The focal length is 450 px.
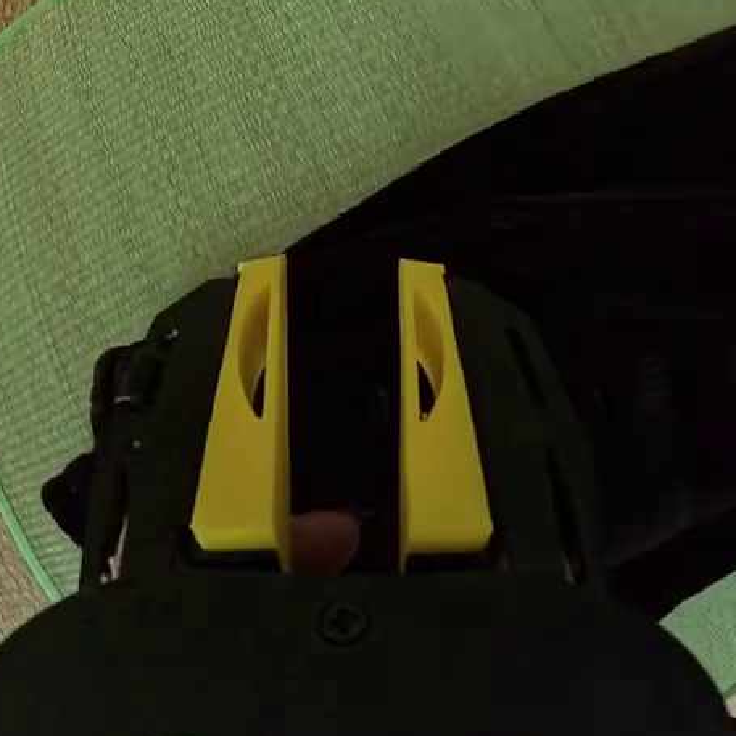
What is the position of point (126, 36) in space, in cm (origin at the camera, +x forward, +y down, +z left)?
(22.8, -22.2, 16.8)

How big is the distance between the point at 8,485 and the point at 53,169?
23.6 cm

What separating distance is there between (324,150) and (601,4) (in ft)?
0.75

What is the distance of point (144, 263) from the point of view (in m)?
0.25

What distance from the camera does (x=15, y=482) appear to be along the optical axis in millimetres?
274

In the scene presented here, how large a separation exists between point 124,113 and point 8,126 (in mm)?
109

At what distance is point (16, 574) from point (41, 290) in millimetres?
236

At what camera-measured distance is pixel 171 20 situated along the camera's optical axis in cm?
22.7

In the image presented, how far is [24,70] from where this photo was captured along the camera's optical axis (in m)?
0.23

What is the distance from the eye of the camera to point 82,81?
0.23m

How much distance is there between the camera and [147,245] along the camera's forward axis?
249 mm

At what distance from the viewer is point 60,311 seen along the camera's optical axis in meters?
0.26

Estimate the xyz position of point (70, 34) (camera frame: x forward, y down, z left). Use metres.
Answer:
(0.226, -0.236, 0.222)

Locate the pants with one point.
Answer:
(723, 203)

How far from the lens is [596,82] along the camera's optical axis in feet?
0.74
